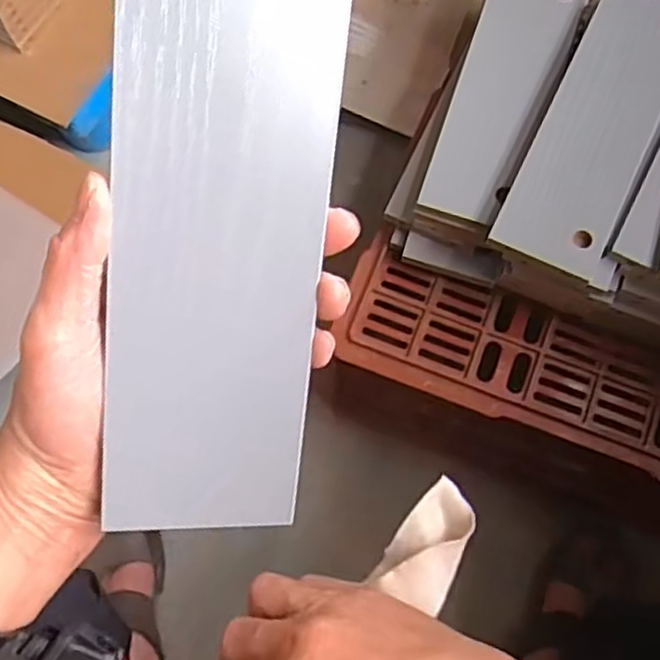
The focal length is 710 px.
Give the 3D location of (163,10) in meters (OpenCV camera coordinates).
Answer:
(-0.056, -0.109, 0.248)

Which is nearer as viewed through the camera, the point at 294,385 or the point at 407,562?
the point at 294,385

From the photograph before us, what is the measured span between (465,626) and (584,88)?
0.55 metres

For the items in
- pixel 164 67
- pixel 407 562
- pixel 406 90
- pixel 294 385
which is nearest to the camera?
pixel 164 67

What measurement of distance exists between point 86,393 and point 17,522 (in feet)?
0.21

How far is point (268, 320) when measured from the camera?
0.29m

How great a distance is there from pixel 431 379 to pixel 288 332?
0.32 meters

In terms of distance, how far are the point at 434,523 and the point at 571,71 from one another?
0.38m

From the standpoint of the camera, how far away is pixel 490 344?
60.3 centimetres

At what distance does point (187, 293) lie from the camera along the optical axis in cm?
28.4

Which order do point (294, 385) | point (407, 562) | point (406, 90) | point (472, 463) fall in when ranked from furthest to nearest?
point (406, 90) > point (472, 463) > point (407, 562) > point (294, 385)

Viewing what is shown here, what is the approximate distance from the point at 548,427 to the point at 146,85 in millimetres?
444

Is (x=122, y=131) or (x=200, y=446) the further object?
(x=200, y=446)

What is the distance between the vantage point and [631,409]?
580mm

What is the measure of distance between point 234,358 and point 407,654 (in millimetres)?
151

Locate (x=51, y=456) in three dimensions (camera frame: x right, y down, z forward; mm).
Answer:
(-111, 50, 287)

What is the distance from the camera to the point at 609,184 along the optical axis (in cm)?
53.5

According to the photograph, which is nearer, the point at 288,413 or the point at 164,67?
the point at 164,67

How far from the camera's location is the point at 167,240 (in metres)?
0.28

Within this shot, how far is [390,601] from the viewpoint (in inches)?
13.49

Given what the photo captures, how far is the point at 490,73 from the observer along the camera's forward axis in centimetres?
59.3

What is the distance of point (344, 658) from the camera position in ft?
1.01

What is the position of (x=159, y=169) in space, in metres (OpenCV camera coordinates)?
(-0.063, -0.059, 0.266)
